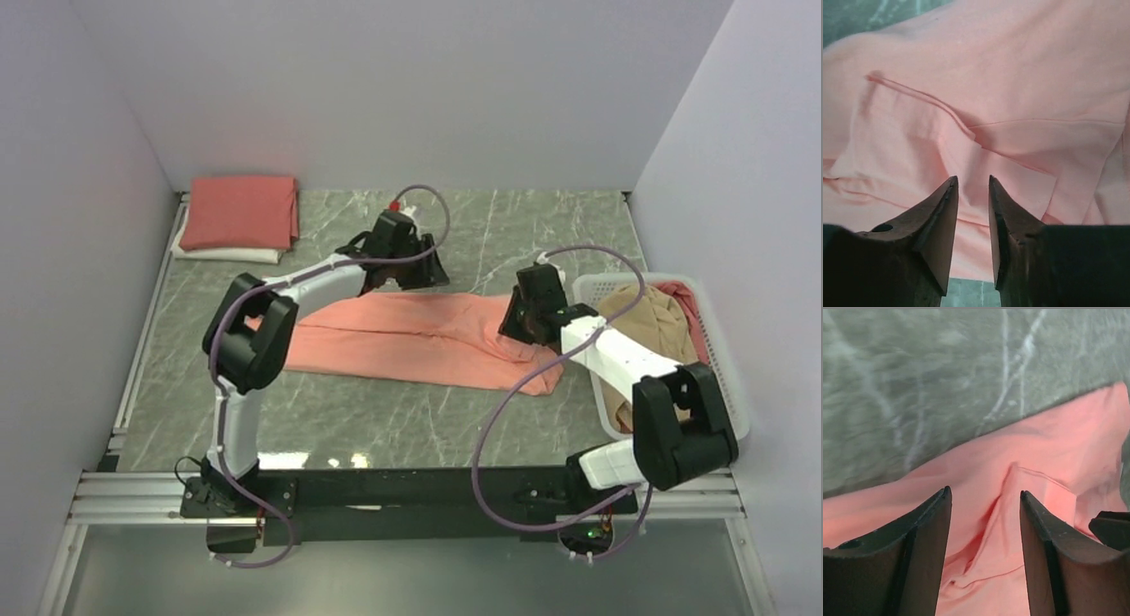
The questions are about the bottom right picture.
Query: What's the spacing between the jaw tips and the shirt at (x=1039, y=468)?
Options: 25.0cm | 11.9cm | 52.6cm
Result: 11.9cm
